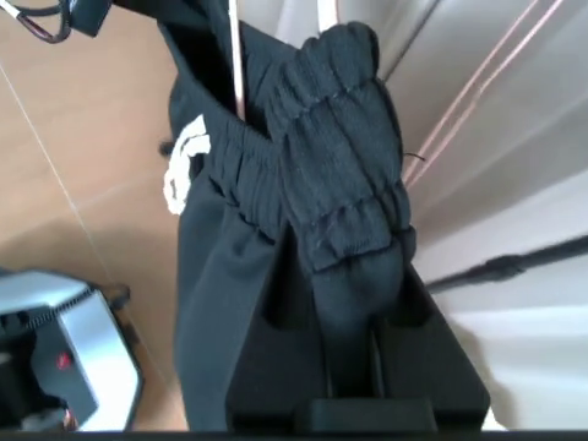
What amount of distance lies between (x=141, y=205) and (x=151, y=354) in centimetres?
44.9

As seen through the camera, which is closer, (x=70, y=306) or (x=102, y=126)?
(x=70, y=306)

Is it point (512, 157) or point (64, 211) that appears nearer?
point (512, 157)

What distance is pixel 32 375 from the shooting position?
2.847 ft

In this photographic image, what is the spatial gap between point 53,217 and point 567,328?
139.7 centimetres

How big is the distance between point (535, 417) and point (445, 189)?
75.0 centimetres

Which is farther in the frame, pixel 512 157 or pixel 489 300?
pixel 489 300

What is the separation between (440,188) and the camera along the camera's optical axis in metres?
0.94

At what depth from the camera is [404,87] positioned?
2.800ft

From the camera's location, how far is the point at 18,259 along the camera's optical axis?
3.799 ft

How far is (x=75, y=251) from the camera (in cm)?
117.7

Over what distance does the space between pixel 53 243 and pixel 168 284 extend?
1.188ft

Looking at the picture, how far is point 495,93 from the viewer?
0.67m

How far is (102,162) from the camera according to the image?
1.24 metres

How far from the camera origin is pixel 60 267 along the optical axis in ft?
3.81

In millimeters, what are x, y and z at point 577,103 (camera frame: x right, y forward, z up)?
(409, 552, 169)

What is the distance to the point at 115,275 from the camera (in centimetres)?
117.7

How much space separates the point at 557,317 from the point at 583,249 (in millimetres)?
563

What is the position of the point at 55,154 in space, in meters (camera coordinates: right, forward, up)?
(-0.741, 1.223, 0.204)

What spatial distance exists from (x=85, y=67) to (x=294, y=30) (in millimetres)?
727

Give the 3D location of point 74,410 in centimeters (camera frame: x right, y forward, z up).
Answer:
(-48.4, 86.0, -41.9)
